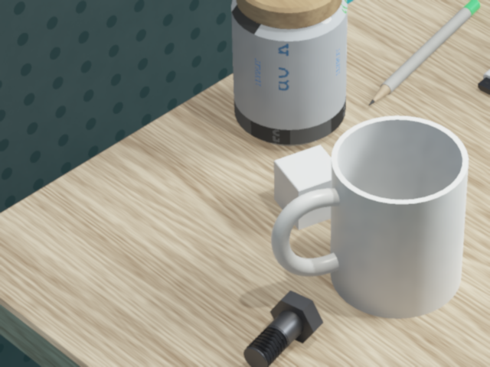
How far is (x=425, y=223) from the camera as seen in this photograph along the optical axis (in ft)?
3.745

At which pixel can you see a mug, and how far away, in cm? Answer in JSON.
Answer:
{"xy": [387, 235], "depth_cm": 114.5}

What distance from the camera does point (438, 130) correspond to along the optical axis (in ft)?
3.861

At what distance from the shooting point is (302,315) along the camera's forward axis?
1.157 meters

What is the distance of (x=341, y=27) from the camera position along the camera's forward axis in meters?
1.256

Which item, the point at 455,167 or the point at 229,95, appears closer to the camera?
the point at 455,167

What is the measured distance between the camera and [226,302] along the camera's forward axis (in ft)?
3.925

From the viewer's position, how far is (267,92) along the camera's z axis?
126.7 centimetres

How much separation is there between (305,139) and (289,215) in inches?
5.67

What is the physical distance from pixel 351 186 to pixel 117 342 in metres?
0.154

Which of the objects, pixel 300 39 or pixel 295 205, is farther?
pixel 300 39

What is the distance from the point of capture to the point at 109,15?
160.6cm

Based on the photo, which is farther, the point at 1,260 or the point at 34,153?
the point at 34,153

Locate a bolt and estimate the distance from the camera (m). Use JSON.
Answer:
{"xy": [284, 329], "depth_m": 1.152}

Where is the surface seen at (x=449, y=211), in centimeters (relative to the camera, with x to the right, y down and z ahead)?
(10.8, 1.5, 114.6)

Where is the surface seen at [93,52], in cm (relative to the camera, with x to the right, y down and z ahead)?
(-11.3, -9.7, 161.2)

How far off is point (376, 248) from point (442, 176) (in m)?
0.068

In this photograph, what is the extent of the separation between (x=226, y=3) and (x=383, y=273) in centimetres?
57.4

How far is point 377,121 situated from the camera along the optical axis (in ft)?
3.877
